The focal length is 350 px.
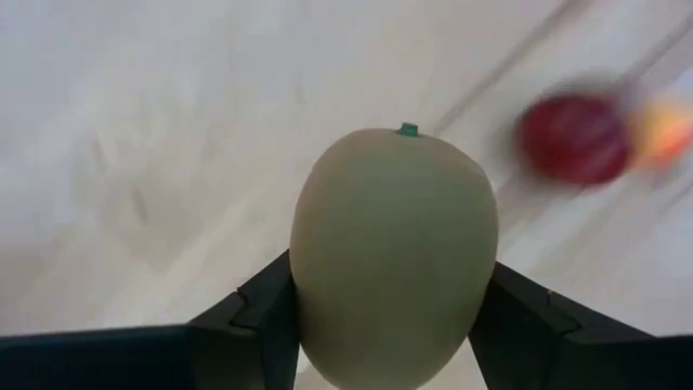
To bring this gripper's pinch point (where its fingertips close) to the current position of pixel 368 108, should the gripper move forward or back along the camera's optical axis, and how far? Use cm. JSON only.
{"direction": "forward", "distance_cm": 6.9}

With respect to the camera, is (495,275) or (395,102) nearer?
(495,275)

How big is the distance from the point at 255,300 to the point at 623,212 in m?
0.200

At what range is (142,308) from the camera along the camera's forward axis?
0.202m

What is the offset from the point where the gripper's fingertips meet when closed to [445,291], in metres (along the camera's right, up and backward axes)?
(0.011, -0.001, 0.033)

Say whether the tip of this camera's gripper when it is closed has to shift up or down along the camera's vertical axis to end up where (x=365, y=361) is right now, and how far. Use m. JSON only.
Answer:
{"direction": "down", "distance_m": 0.020}

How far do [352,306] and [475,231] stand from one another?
32 mm

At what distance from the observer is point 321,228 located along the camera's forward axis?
78mm

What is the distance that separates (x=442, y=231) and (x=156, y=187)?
0.171 metres

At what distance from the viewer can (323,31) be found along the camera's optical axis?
0.173m

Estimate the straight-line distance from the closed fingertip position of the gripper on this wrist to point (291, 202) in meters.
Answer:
0.091

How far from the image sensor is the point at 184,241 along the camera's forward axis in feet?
0.637

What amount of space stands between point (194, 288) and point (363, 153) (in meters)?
0.164

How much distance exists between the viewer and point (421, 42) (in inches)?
6.79

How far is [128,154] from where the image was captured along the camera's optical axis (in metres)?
0.187

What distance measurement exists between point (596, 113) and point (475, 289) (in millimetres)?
106

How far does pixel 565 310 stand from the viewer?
66 mm

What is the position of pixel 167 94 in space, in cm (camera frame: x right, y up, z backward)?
(-9.5, 5.4, -18.1)

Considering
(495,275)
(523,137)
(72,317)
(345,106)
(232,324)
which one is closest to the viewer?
(232,324)

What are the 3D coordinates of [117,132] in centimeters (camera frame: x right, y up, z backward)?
(-12.4, 3.5, -18.5)

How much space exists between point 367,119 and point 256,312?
132 mm

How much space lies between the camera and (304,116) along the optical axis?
18.0cm

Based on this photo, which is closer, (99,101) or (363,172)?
(363,172)

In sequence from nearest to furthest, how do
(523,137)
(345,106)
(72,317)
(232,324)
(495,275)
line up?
(232,324), (495,275), (523,137), (345,106), (72,317)

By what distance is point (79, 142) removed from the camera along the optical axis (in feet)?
0.613

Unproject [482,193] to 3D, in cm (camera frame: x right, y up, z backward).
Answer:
(3.0, 0.1, -7.9)

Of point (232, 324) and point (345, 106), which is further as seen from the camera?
point (345, 106)
